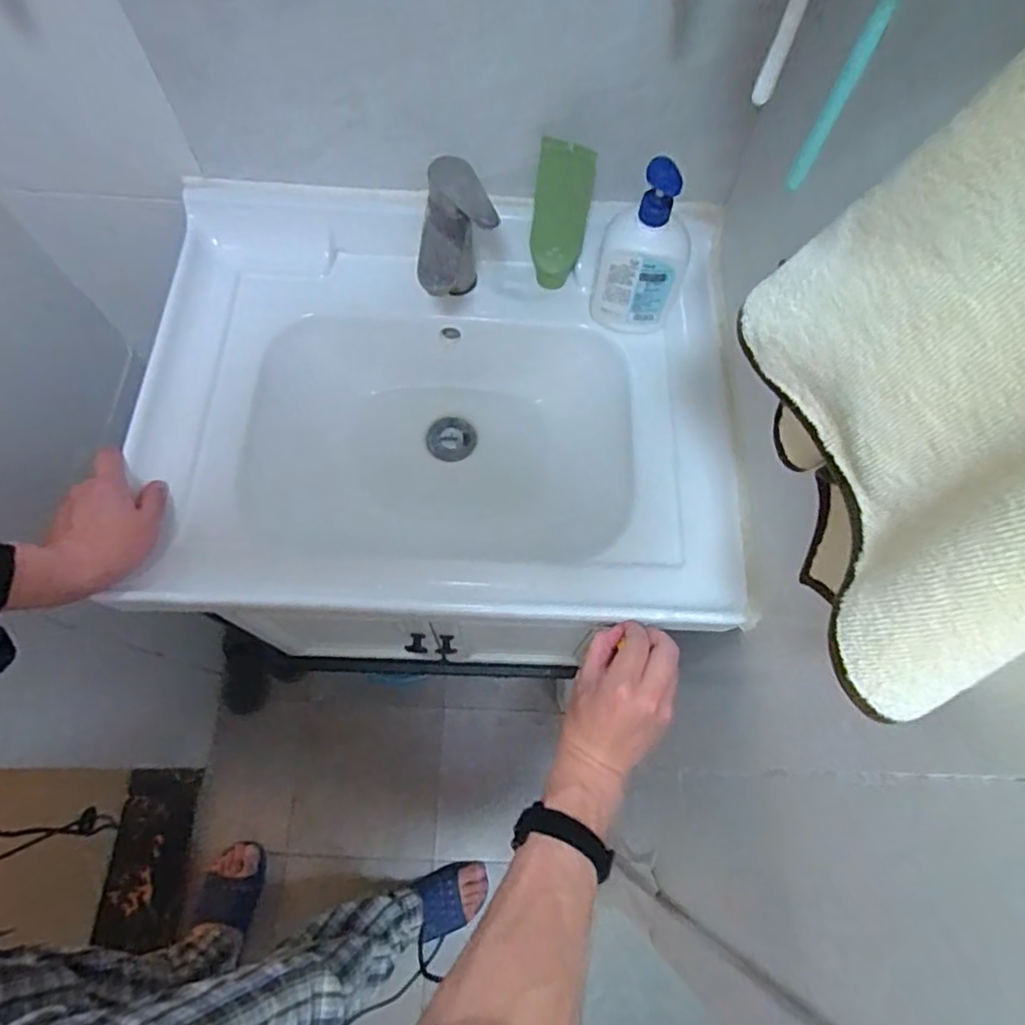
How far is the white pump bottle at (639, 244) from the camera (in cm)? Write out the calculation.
Edge pixels: (669, 157), (626, 332)
Real size: about 18.6 cm
Size in pixels = sqrt((669 - 626)^2 + (332 - 157)^2) = 180 px
Focal length: about 610 px
Depth = focal length * real size / size in pixels = 610 * 18.6 / 180 = 63.0 cm
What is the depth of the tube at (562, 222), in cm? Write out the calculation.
Edge pixels: (568, 141), (552, 290)
Real size: about 16.3 cm
Size in pixels = sqrt((568 - 552)^2 + (290 - 141)^2) = 150 px
Depth = focal length * real size / size in pixels = 610 * 16.3 / 150 = 66.3 cm
